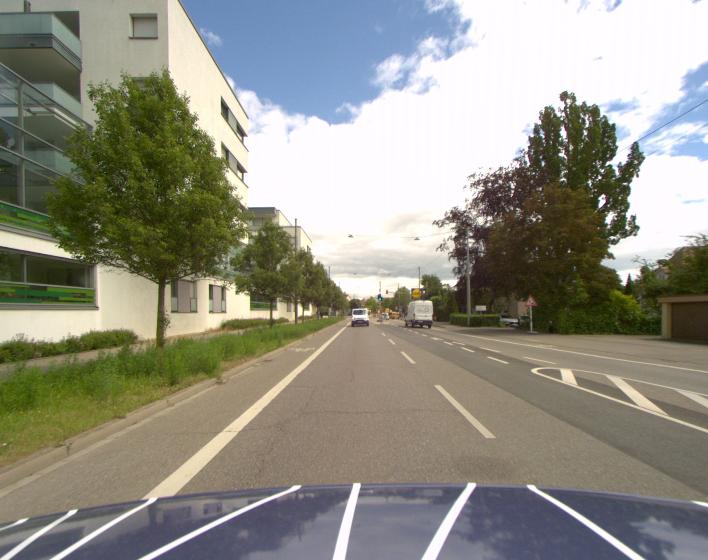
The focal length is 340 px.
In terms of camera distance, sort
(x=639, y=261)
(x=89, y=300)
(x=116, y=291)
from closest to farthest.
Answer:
(x=89, y=300) < (x=116, y=291) < (x=639, y=261)

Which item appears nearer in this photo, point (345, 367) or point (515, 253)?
point (345, 367)

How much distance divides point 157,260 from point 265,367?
4.71 meters

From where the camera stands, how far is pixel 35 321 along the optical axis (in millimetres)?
12784

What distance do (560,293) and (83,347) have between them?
27.1 m

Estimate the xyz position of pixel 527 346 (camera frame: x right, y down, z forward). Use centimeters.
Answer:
(1002, 385, 1925)

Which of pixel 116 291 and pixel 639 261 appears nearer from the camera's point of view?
pixel 116 291

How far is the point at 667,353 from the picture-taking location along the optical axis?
588 inches

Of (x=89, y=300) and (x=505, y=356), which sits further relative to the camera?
(x=89, y=300)

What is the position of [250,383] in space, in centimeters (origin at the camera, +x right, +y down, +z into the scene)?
(-258, 258, 825)

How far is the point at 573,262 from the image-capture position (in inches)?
1062

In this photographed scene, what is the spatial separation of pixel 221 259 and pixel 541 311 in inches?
897

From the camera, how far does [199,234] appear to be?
790 centimetres

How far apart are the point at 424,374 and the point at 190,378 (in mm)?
5993

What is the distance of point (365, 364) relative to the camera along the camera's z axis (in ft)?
37.7

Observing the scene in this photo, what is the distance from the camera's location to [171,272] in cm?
865

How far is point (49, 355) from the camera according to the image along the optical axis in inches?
456

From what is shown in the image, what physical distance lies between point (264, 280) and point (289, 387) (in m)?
11.6

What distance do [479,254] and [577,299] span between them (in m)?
16.1

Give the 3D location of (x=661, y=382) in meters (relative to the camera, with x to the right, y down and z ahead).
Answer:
(8.26, 2.75, 8.79)

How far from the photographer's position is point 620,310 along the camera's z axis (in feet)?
75.6

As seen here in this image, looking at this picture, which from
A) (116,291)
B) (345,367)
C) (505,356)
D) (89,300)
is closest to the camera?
(345,367)

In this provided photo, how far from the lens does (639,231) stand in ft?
129
